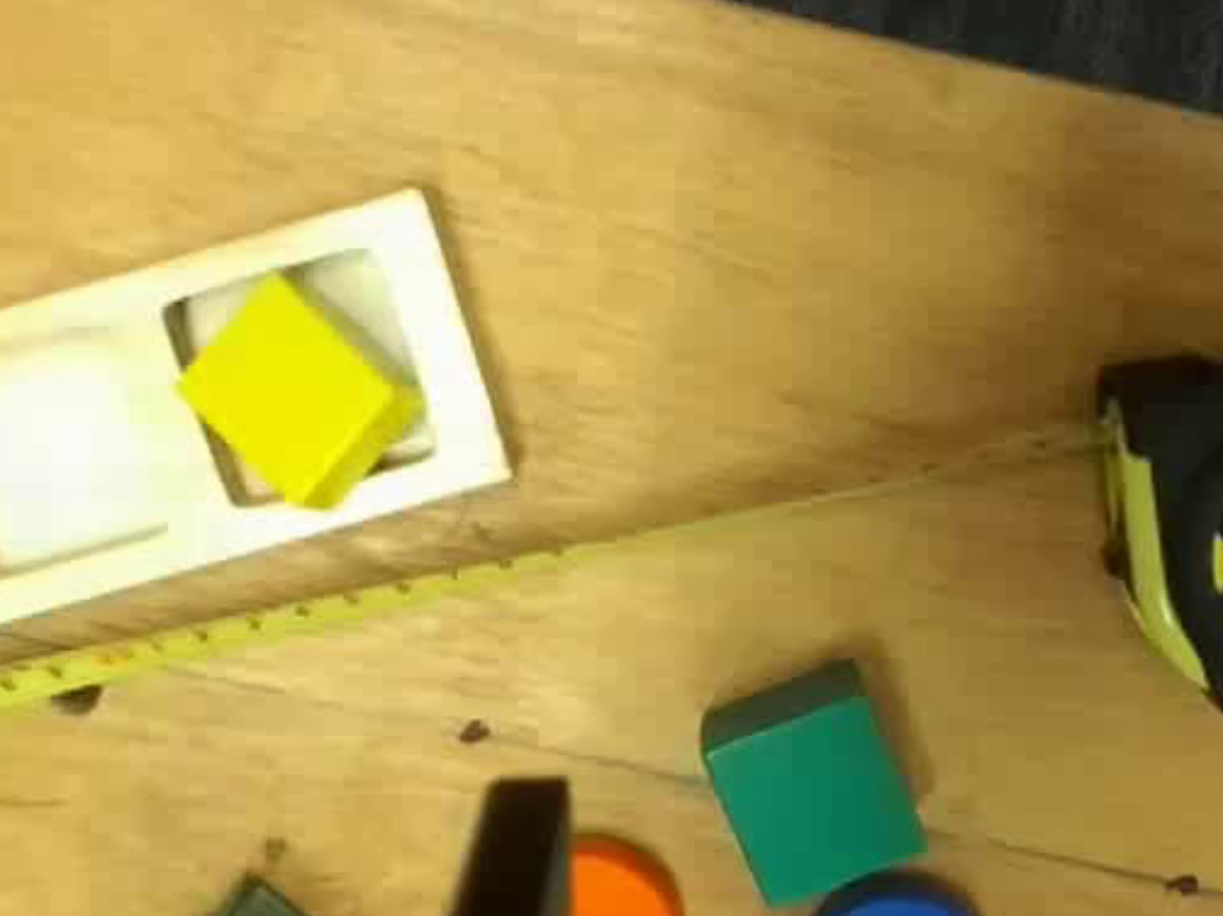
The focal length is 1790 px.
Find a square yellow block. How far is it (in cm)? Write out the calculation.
Location: (296, 400)
Edge pixels: (220, 332), (373, 464)
Apparent size = sqrt((373 - 220)^2 + (464 - 332)^2) = 202 px
Physical size: about 3.4 cm
Depth = focal length * physical size / apparent size = 1790 * 3.4 / 202 = 30.1 cm
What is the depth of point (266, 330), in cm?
30.7
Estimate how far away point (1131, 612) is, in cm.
34.0
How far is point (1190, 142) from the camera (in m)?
0.319
